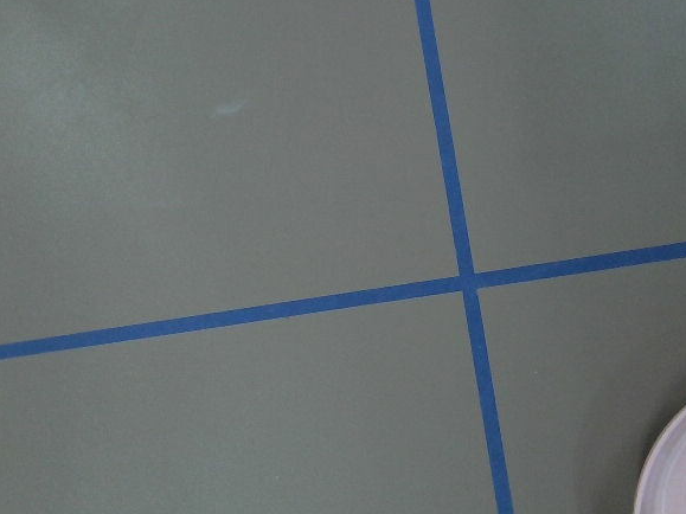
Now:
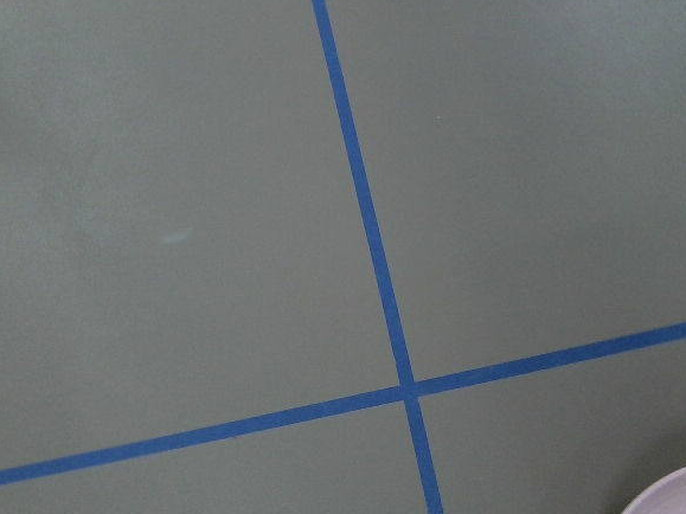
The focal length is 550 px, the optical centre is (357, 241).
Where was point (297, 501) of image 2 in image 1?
[348, 382]
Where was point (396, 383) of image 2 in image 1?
[455, 273]
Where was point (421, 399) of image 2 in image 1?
[479, 291]
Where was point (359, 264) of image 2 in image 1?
[425, 149]
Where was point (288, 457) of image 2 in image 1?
[341, 340]
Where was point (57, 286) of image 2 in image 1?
[104, 153]
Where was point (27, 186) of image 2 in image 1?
[71, 45]
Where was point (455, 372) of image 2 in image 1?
[517, 266]
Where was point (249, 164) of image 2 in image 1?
[311, 33]
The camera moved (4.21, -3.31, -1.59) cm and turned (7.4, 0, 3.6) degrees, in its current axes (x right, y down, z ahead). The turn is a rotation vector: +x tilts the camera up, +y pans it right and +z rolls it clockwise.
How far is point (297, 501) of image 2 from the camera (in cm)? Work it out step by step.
Same point in image 1: (348, 382)
Lens distortion: small
With the camera's turn undone = (348, 382) rotated by (-7.4, 0, -3.6) degrees = (359, 461)
Shift in x = 359 − 297 = 62 px
Pixels from centre = 359 − 357 = 2 px
Depth = (focal length × move right − pixels from centre × move ahead) ÷ shift = (550 × 4.21 − 2 × (-1.59)) ÷ 62 = (2315.5 − (-3.18)) ÷ 62 = 2318.68 ÷ 62 = 37.4 cm
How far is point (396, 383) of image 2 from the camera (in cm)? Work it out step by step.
Same point in image 1: (455, 273)
Lens distortion: small
With the camera's turn undone = (455, 273) rotated by (-7.4, 0, -3.6) degrees = (461, 339)
Shift in x = 461 − 396 = 65 px
Pixels from centre = 461 − 357 = 104 px
Depth = (focal length × move right − pixels from centre × move ahead) ÷ shift = (550 × 4.21 − 104 × (-1.59)) ÷ 65 = (2315.5 − (-165.36)) ÷ 65 = 2480.86 ÷ 65 = 38.2 cm
